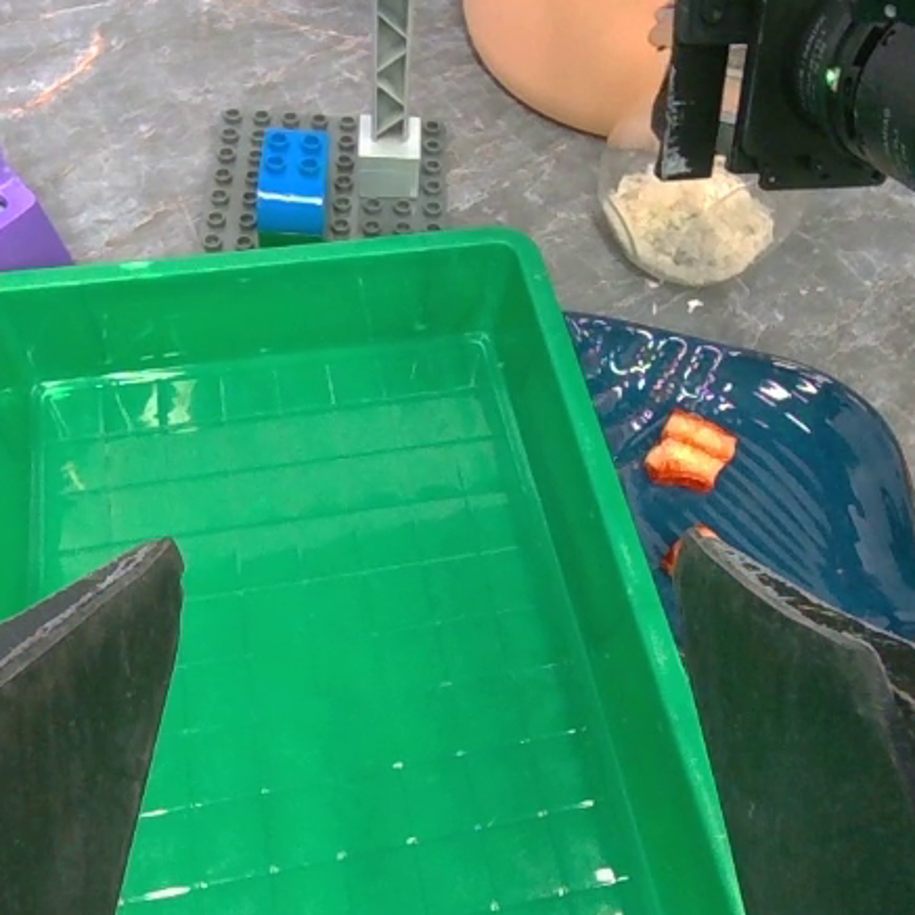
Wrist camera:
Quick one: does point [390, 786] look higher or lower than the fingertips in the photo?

lower

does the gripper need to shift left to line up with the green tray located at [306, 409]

yes

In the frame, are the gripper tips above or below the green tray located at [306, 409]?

below

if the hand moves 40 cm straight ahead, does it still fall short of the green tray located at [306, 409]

no

